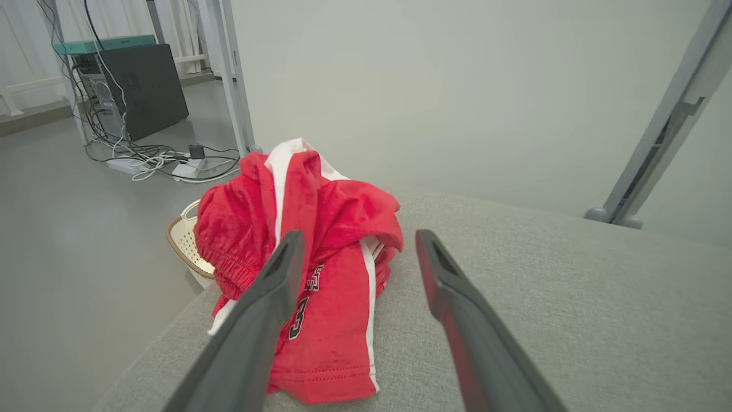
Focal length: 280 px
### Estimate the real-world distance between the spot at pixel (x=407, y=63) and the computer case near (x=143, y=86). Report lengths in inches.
~67.7 in

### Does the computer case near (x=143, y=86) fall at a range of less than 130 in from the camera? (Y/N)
Y

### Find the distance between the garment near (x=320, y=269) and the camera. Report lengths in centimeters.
~20.6 cm

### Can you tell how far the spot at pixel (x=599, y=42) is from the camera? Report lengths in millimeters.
~495 mm

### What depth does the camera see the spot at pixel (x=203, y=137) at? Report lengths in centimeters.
~171.0 cm

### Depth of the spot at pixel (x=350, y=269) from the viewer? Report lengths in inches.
~8.0 in

